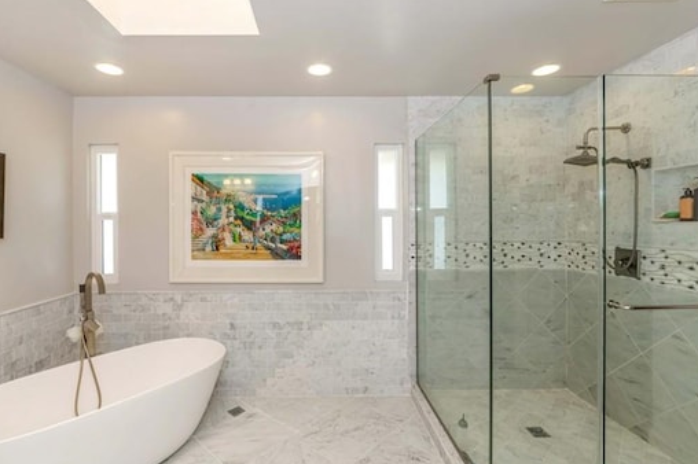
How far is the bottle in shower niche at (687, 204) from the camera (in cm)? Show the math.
Edge pixels: (687, 187), (686, 221)
True size ≈ 18.1 cm
Apparent size = √((687 - 686)² + (221 - 187)²) = 34 px
Focal length ≈ 370 px
Depth = focal length × true size / apparent size = 370 × 18.1 / 34 = 197.0 cm
